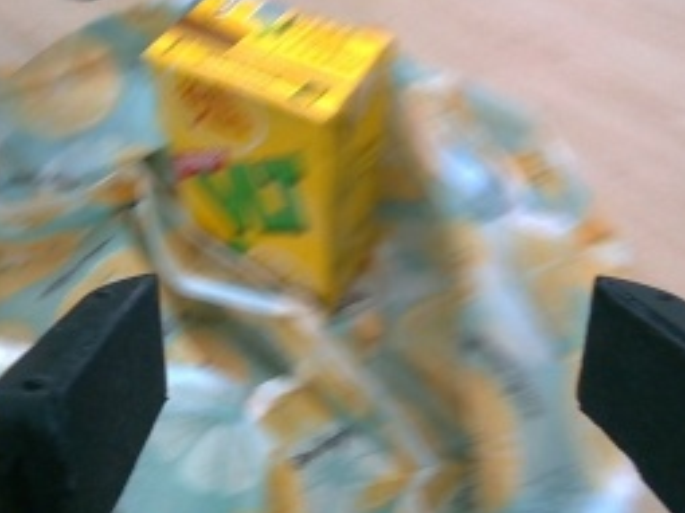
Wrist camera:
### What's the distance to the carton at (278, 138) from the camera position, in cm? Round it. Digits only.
17

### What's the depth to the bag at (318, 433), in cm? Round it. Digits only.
20

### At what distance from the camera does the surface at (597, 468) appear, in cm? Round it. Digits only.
16

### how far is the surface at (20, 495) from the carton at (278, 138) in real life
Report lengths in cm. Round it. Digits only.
13

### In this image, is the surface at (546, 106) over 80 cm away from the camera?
no

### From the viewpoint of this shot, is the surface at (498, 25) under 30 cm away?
no

